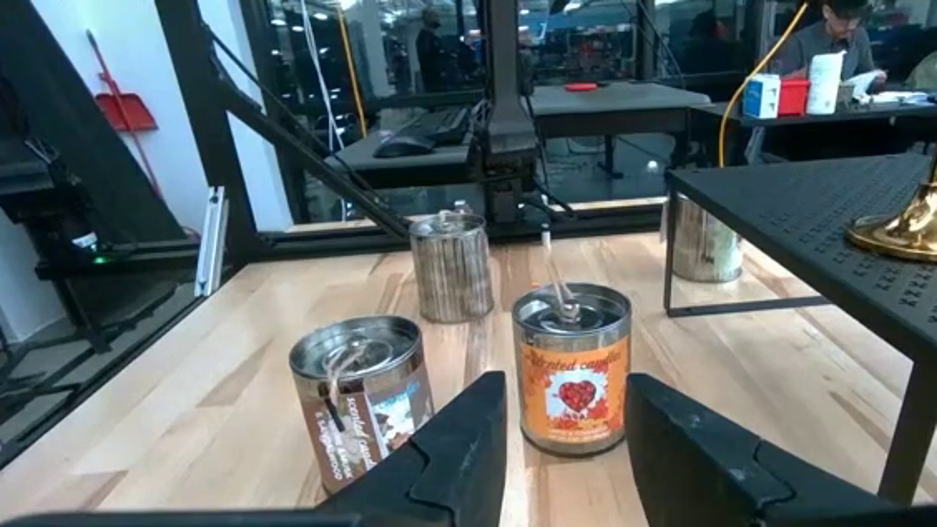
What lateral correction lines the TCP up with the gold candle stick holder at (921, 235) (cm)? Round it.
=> 18 cm to the right
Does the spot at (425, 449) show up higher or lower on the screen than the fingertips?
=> lower
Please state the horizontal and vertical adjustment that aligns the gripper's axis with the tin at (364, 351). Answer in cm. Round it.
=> 10 cm to the left / 8 cm down
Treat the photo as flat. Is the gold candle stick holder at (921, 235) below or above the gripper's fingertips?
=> above
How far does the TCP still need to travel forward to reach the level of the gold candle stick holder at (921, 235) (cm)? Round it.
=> 16 cm
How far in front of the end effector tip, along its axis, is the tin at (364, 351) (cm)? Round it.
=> 19 cm
